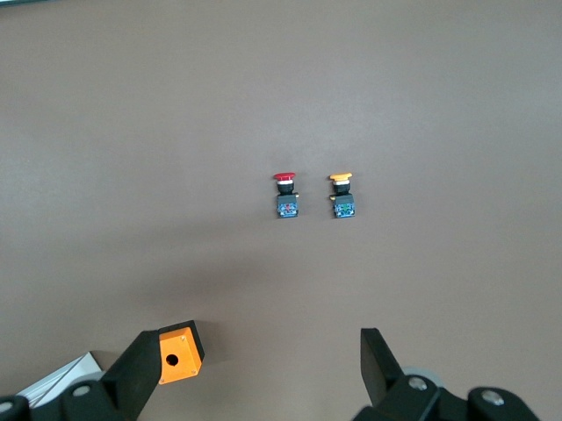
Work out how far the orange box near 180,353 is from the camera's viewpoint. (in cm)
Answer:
Approximately 58.7 cm.
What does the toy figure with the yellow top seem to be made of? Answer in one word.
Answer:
plastic
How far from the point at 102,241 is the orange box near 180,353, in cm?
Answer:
Approximately 25.0 cm.
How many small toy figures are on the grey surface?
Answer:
two
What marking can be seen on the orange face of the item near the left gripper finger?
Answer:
a round black spot
